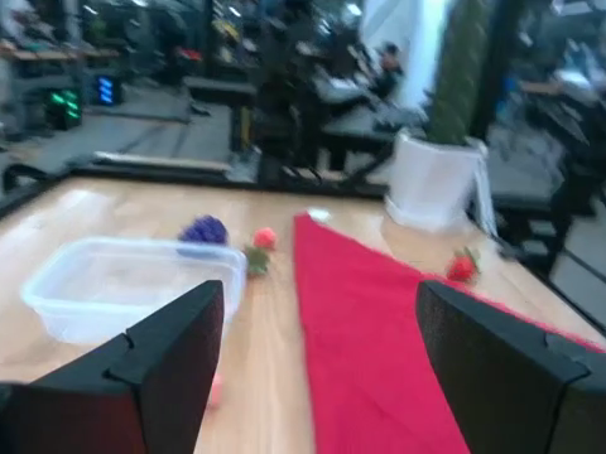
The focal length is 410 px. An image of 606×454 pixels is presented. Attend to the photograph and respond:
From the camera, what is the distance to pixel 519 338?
7.2 cm

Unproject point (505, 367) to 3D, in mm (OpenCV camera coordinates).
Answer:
(35, 24, 71)

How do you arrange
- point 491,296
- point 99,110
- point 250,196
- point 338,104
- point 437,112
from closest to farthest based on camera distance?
point 491,296
point 437,112
point 250,196
point 338,104
point 99,110

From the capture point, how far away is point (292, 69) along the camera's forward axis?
567 mm

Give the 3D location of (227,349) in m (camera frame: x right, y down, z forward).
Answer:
(-0.065, 0.106, 0.346)

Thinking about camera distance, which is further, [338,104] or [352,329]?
[338,104]

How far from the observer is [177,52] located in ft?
14.84

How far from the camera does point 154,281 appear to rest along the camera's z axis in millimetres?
428

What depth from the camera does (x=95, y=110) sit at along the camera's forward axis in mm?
4401

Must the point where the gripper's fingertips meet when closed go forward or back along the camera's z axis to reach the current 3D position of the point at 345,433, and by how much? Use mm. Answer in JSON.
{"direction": "forward", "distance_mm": 166}

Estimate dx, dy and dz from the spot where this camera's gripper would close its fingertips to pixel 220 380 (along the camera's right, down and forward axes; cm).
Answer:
(-7.0, 9.9, 20.3)

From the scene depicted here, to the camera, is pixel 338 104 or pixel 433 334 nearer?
pixel 433 334

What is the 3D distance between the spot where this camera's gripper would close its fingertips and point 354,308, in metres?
0.32

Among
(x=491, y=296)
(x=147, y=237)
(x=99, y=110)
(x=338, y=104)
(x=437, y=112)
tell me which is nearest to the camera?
(x=491, y=296)

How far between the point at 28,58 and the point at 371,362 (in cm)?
463.1

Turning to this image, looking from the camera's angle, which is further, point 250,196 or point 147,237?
point 250,196

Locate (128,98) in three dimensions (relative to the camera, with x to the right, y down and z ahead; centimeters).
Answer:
(-199.2, -145.6, 455.9)

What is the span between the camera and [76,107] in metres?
4.17

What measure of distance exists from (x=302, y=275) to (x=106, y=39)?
476.4 cm

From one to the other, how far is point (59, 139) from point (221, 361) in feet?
13.91

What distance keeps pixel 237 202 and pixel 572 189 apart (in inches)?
22.87

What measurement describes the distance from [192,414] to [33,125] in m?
4.78

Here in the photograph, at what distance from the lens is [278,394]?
30.7 cm

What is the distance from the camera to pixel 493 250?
622 millimetres

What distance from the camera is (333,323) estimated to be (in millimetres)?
394

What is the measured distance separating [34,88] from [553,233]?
4575 mm

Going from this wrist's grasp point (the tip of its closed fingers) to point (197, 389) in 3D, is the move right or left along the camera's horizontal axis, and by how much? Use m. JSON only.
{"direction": "left", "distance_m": 0.028}
